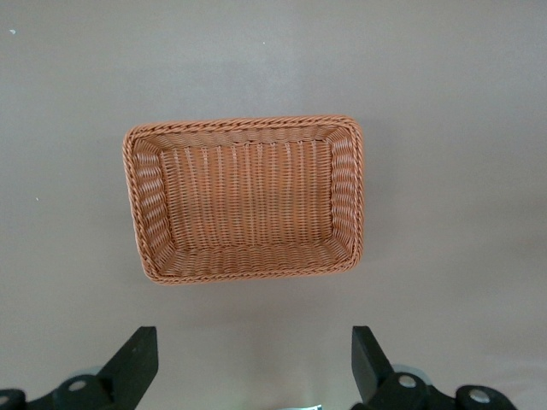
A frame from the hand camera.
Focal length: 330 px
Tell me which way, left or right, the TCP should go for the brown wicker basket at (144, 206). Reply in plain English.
With the gripper as reference, the brown wicker basket at (144, 206) sits to the left.
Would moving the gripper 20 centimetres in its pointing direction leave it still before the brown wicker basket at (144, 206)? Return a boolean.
true
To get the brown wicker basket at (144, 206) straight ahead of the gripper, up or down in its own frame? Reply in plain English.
For pointing at the brown wicker basket at (144, 206), the required vertical shift in the gripper's own frame is up.
